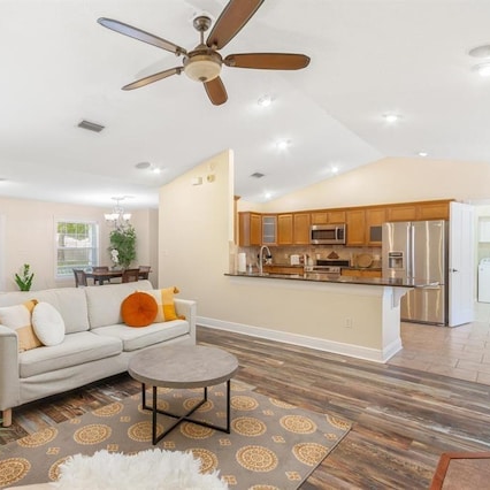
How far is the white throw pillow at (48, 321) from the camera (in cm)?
307.7
